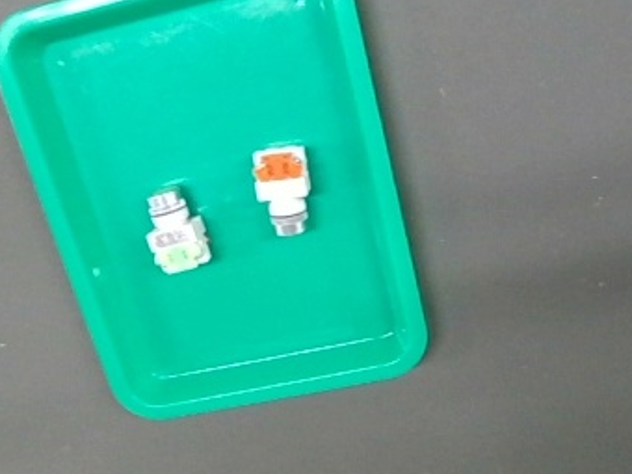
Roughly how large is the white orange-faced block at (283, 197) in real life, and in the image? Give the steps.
Physical span: about 6.8 cm
Opposite edges: (278, 147), (288, 235)
Span in pixels = sqrt((288 - 278)^2 + (235 - 147)^2) = 89 px
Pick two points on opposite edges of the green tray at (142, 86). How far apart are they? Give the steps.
Physical span: about 26.0 cm
Opposite edges: (55, 234), (385, 146)
Span in pixels = sqrt((385 - 55)^2 + (234 - 146)^2) = 342 px
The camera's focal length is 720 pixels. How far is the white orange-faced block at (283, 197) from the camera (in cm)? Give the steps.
Depth = focal length * physical span / span in pixels = 720 * 6.8 / 89 = 55.0 cm
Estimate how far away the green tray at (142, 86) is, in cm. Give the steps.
Depth = focal length * physical span / span in pixels = 720 * 26.0 / 342 = 54.7 cm
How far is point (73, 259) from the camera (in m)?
0.555
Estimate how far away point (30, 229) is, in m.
0.582
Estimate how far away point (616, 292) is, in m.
0.570
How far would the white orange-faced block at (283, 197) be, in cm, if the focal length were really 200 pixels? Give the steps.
Depth = focal length * physical span / span in pixels = 200 * 6.8 / 89 = 15.3 cm
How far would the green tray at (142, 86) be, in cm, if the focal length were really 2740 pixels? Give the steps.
Depth = focal length * physical span / span in pixels = 2740 * 26.0 / 342 = 208.3 cm
